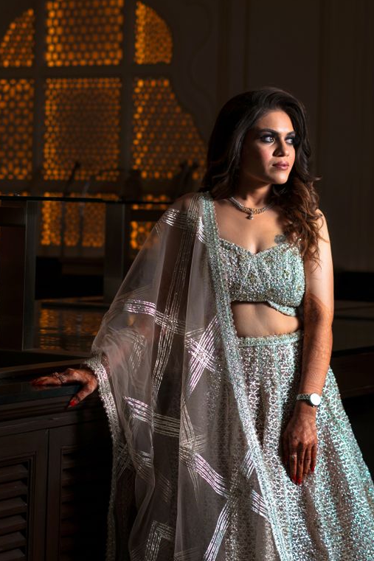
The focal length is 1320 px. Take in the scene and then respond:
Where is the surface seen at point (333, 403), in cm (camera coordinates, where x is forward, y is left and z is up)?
(309, -34, -29)

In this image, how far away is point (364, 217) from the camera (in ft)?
24.4

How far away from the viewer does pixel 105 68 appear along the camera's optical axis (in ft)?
27.5

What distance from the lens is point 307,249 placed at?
3052 mm

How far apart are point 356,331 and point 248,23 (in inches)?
136

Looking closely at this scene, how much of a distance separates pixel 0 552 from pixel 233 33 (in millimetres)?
5314

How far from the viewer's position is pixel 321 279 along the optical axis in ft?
10.1

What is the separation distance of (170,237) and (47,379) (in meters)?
0.44

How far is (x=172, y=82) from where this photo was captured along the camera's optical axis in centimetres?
799

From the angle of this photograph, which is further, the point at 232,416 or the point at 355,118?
the point at 355,118

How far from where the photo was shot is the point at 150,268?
303 centimetres

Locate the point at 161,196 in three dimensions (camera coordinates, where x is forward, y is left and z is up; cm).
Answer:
(803, 16, 51)

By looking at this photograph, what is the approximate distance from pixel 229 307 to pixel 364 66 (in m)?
4.66

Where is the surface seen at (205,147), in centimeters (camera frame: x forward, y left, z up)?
(791, -11, 80)

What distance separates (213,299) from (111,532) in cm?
59

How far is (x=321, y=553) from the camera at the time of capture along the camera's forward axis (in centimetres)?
297

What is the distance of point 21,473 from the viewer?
2871mm

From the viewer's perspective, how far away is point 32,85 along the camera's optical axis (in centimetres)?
860

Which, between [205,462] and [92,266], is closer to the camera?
[205,462]

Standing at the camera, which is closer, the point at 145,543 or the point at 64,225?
the point at 145,543

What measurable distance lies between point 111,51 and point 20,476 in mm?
5795
